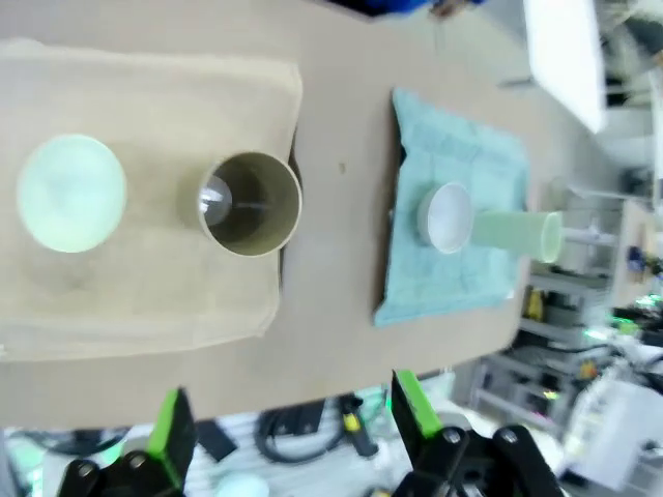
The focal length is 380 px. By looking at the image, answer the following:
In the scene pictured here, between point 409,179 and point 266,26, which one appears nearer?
point 266,26

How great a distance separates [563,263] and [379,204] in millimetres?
3191

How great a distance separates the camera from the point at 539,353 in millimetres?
2133

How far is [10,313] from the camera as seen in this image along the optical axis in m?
0.31

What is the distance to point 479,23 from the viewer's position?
1901mm

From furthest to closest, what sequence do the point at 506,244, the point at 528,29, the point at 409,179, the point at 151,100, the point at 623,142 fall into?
1. the point at 623,142
2. the point at 528,29
3. the point at 506,244
4. the point at 409,179
5. the point at 151,100

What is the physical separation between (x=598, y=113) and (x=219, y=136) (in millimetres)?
1357

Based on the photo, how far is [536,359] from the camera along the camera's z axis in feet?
6.88

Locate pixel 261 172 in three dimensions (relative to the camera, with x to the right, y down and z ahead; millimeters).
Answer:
(-57, -77, 339)

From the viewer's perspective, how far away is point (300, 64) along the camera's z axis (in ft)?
1.52

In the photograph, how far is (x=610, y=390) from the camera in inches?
66.46

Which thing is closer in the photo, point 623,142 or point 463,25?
point 463,25

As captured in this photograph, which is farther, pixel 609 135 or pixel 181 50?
pixel 609 135

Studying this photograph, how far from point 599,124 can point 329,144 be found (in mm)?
1193

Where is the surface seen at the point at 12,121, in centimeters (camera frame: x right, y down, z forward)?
(-33.8, -14.7, 29.1)

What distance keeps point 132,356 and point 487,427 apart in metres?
0.74

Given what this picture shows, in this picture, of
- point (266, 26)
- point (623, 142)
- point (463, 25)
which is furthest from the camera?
point (623, 142)

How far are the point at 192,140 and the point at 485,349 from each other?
74.7cm

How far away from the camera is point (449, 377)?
0.96 meters

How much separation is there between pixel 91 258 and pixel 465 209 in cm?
56.4

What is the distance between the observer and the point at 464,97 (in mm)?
633

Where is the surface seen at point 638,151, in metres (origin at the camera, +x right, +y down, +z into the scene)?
(3.272, -1.079, 2.792)

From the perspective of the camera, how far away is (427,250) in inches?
24.86
